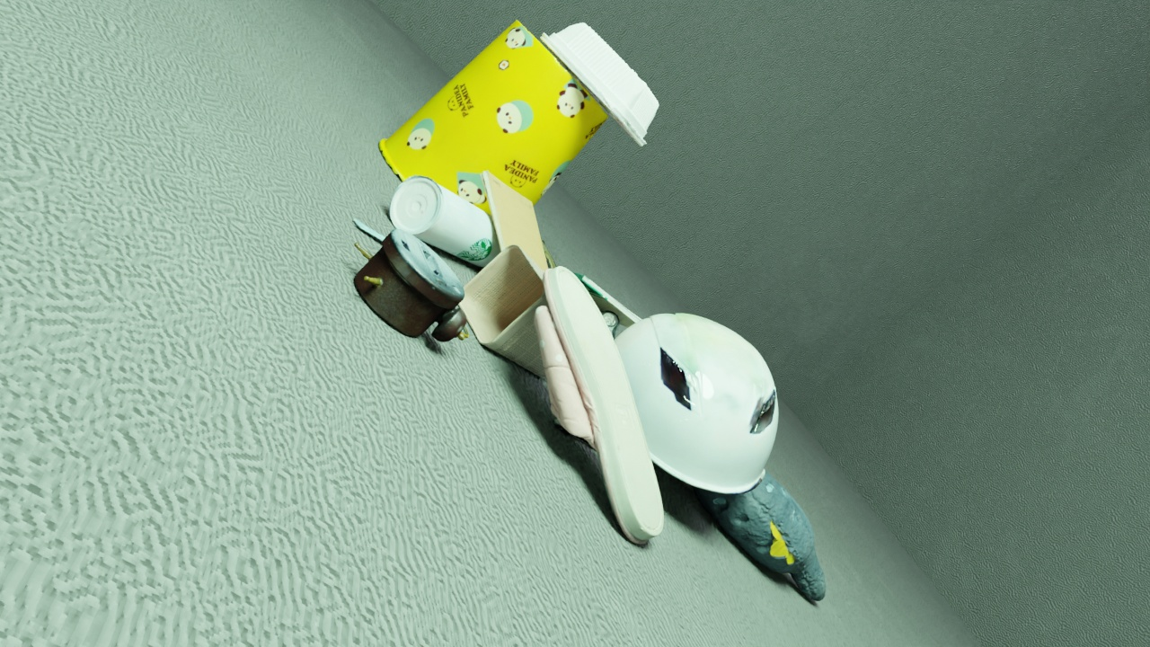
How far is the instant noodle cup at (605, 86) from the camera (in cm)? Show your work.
Endpoints: (544, 34), (645, 142)
Physical size ≈ 20.0 cm
Apparent size = √((645 - 544)² + (142 - 34)²) = 148 px
Focal length ≈ 820 px
Depth = focal length · physical size / apparent size = 820 · 20.0 / 148 = 110.8 cm
